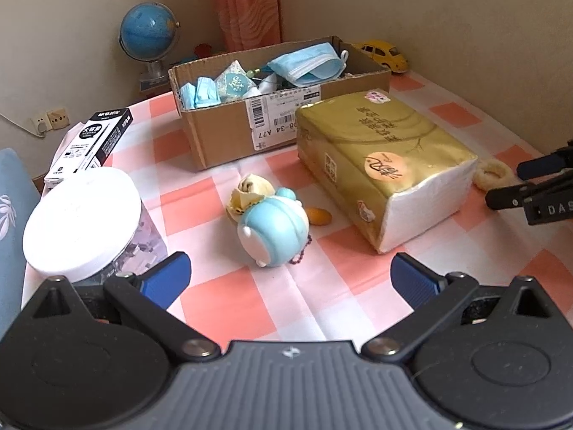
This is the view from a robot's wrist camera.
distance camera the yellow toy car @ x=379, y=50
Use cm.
46.1 cm
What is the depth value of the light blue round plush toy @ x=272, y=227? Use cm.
19.5 cm
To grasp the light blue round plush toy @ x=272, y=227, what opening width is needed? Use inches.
1.9 in
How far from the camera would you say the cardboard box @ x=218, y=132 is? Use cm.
28.3 cm
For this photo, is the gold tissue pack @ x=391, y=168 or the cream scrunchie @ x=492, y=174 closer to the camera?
the gold tissue pack
